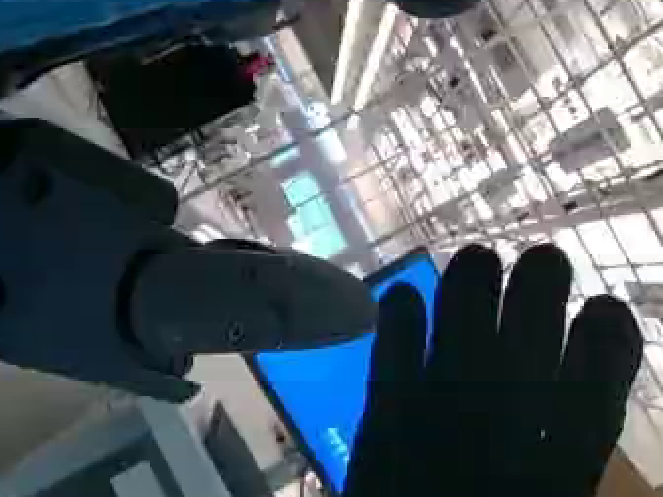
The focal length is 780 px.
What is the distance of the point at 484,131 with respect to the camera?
564.8 cm

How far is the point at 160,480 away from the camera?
111.0 centimetres

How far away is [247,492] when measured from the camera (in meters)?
1.18

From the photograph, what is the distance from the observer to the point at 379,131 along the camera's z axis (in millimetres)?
5330

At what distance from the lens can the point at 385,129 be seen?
533.9 centimetres

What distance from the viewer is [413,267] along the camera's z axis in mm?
1196

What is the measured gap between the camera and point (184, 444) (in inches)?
43.82

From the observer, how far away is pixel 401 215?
5380 millimetres

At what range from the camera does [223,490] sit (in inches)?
43.45
